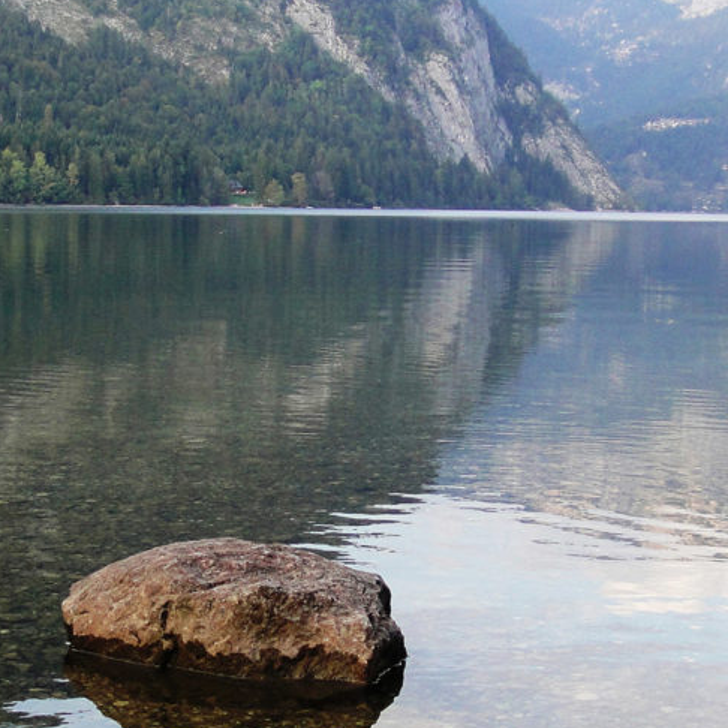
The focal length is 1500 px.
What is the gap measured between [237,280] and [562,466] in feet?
134

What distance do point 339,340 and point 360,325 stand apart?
440 cm

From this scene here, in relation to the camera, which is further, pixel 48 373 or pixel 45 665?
pixel 48 373

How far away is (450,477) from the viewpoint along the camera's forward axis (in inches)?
839

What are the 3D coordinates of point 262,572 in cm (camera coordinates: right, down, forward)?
(-86, 178, 1279)

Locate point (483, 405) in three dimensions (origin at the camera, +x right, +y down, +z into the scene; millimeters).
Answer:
(2247, 779, 28462)

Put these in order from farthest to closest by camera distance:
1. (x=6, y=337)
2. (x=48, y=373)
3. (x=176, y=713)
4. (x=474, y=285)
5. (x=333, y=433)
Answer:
(x=474, y=285) > (x=6, y=337) > (x=48, y=373) > (x=333, y=433) > (x=176, y=713)

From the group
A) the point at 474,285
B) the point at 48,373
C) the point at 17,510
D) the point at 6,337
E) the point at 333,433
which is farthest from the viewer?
the point at 474,285

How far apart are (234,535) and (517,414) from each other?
1132 centimetres

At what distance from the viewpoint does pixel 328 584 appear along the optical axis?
42.1ft

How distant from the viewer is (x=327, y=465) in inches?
852

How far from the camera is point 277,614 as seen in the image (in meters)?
12.5

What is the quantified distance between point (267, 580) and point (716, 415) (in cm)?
1733

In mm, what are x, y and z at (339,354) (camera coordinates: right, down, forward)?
(-591, -231, 35876)

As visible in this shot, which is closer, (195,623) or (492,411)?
(195,623)

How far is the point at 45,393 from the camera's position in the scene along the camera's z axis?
2774 centimetres

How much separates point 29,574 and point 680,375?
2193 centimetres

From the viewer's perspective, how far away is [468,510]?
755 inches

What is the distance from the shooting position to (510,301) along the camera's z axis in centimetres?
5533

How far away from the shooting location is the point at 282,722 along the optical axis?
1160cm

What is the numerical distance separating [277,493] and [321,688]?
7.32m

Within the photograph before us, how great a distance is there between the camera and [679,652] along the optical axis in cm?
1353

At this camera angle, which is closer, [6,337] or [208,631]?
[208,631]
